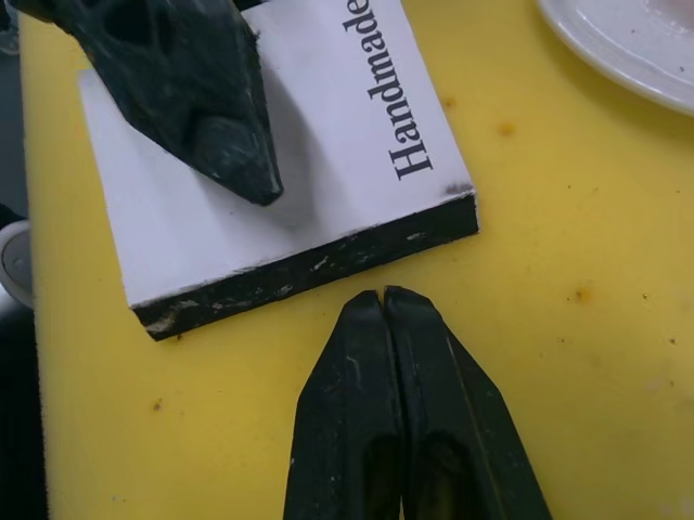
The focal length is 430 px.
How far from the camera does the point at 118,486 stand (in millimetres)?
97

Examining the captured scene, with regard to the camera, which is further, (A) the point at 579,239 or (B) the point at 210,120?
(A) the point at 579,239

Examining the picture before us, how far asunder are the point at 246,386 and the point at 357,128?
2.66 inches

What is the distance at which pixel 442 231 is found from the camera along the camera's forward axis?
0.102 meters

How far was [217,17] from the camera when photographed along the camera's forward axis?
74 mm

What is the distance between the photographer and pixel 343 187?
10.0 cm

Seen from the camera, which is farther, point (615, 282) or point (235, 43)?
point (615, 282)

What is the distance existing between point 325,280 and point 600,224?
68 mm

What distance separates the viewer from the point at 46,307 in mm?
115

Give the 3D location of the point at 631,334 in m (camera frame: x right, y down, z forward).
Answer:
(0.064, 0.017, 0.093)

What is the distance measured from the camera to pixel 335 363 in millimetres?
71

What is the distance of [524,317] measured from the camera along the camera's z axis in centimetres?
9.8

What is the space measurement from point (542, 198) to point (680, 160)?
0.034 meters

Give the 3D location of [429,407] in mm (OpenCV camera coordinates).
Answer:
(12, 22, 63)

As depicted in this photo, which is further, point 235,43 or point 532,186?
point 532,186

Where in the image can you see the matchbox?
(283, 184)

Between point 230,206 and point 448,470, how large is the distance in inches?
2.86

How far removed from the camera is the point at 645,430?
8.7 cm
